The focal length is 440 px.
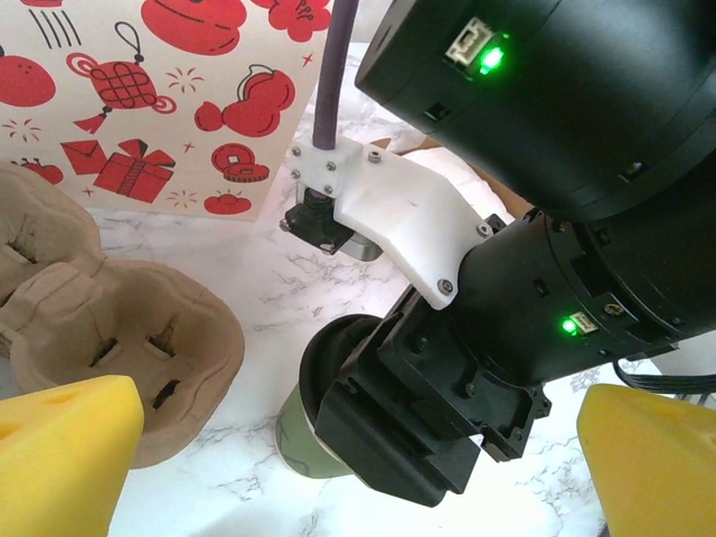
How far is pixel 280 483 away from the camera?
0.310 m

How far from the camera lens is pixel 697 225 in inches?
3.80

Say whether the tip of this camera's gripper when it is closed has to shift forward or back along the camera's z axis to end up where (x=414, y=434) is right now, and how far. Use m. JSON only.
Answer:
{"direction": "forward", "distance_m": 0.058}

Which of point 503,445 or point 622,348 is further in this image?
point 503,445

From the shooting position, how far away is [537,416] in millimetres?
160

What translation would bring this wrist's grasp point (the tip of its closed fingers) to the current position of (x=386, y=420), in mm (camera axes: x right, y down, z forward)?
(10, 27, 67)

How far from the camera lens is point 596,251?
0.116 metres

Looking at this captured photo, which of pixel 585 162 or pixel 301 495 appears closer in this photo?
pixel 585 162

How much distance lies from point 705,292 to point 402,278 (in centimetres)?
37.4

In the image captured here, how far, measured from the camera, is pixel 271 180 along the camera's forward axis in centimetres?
38.7

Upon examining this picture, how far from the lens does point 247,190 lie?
0.391 metres

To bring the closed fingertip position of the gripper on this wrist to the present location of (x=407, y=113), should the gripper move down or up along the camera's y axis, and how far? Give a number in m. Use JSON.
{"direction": "up", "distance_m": 0.061}

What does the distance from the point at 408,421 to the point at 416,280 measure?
0.049 metres

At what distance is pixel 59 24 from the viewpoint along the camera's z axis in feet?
0.794

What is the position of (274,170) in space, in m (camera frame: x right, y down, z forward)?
(-0.071, -0.083, 0.378)

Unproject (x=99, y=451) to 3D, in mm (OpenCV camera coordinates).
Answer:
(-48, 34, 81)

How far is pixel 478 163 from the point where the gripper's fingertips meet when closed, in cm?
5.9

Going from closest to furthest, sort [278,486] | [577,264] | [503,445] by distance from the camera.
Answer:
1. [577,264]
2. [503,445]
3. [278,486]

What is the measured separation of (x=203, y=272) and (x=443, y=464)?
27.8cm

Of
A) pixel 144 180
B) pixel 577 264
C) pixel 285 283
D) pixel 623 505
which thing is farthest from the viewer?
pixel 285 283

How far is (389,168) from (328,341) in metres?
0.109

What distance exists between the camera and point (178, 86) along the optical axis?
291mm

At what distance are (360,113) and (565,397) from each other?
444 mm

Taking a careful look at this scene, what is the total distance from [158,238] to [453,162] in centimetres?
38.9

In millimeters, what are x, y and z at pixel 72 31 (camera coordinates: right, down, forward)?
(-162, -134, 247)

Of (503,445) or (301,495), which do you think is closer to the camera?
(503,445)

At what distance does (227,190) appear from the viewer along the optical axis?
0.385 m
